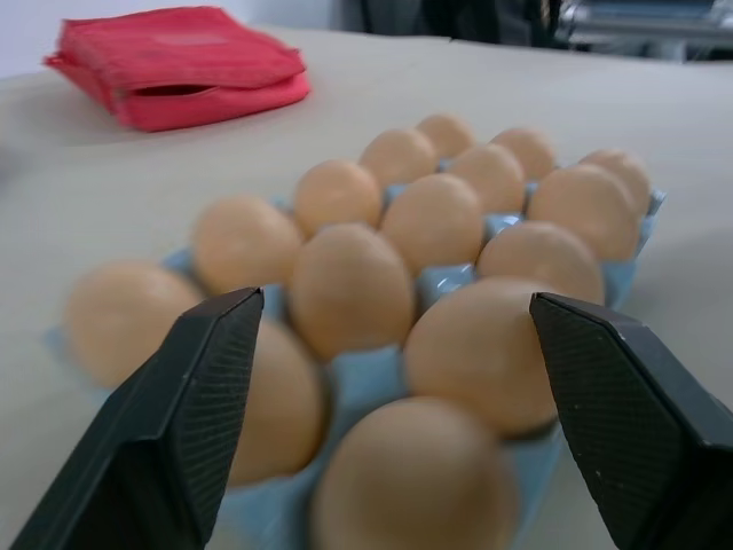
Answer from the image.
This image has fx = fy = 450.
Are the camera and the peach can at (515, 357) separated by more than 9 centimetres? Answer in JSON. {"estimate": null}
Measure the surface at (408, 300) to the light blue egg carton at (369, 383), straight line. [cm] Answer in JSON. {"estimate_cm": 2.9}
